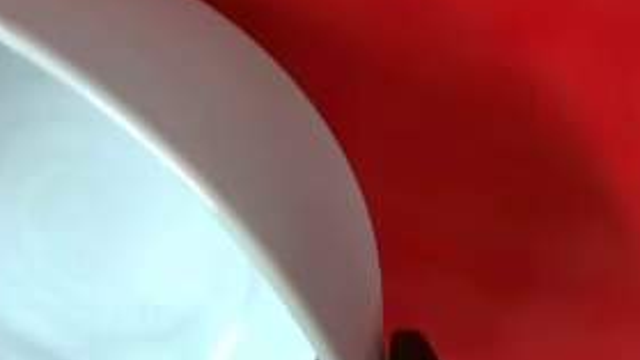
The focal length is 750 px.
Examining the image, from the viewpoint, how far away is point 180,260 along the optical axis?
0.13 metres

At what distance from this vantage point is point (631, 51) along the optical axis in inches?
4.04

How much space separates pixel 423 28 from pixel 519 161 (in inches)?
1.01

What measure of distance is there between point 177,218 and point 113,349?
1.25 inches

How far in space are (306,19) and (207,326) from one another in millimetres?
58

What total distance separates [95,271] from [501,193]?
0.07 meters

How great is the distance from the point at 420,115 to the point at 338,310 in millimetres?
44

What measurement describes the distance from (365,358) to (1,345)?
93mm

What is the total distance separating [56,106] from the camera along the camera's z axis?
0.12 m

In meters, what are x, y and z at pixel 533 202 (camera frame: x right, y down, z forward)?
(0.034, 0.004, 0.117)

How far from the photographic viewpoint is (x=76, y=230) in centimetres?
13.6

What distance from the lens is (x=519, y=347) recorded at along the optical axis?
0.13m

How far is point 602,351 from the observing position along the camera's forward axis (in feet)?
0.41

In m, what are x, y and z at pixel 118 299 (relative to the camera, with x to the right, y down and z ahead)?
(-0.036, 0.021, 0.140)

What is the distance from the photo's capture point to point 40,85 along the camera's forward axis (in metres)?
0.12

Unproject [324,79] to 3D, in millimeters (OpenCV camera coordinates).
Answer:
(1, -16, 117)

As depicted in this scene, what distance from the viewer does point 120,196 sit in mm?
131

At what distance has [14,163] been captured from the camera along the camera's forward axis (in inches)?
5.22
